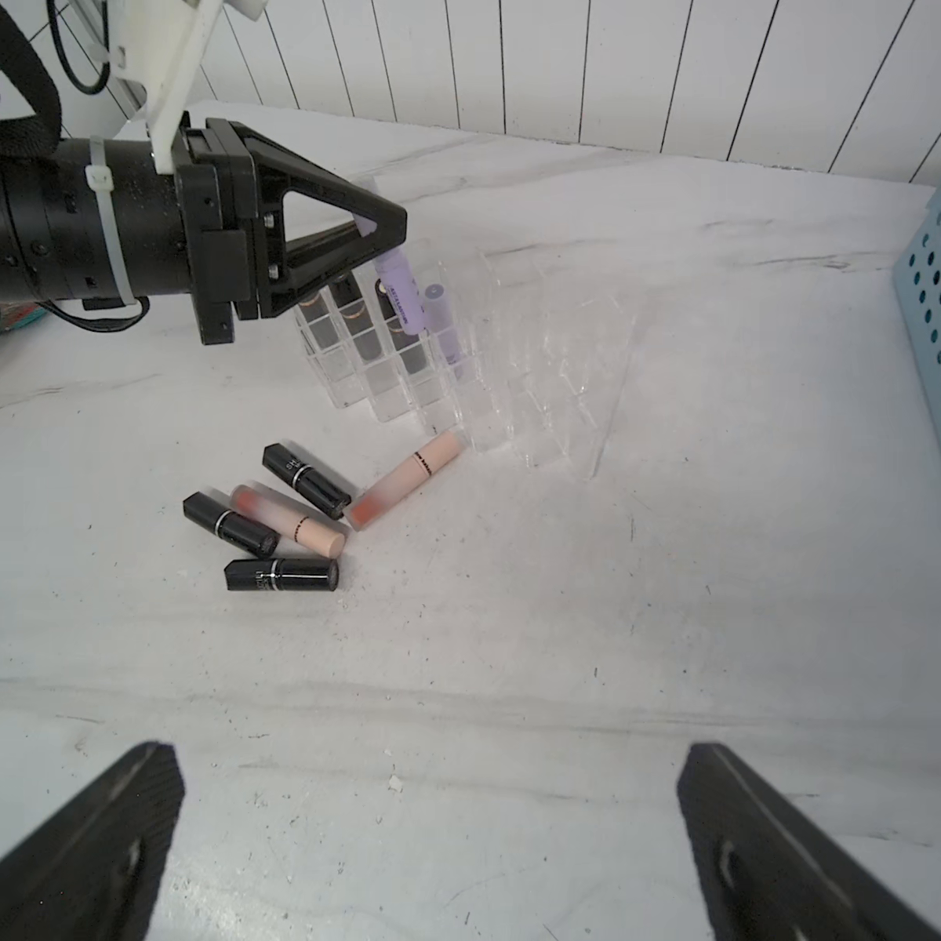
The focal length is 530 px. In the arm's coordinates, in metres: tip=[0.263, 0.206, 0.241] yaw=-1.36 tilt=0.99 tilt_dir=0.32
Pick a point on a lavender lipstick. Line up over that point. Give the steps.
Lavender lipstick: pixel (401, 288)
Going straight down, the gripper lands at: (502, 784)
Error right in the picture ≈ -0.038 m
Error up in the picture ≈ 0.240 m
Picture right, in the arm's axes = (cos(yaw), sin(yaw)) = (cos(-1.36), sin(-1.36)) = (0.209, -0.978)
Picture up, in the arm's axes = (-sin(yaw), cos(yaw)) = (0.978, 0.209)
Move = error right × picture right + error up × picture up = -0.038 × (0.209, -0.978) + 0.240 × (0.978, 0.209) = (0.227, 0.087) m
Target = tip + move = (0.263, 0.206) + (0.227, 0.087) = (0.490, 0.293) m
Length of the move = √(0.227² + 0.087²) = 0.243 m
Already lined up (within 0.02 m)? 0.243 ≥ 0.02, so no
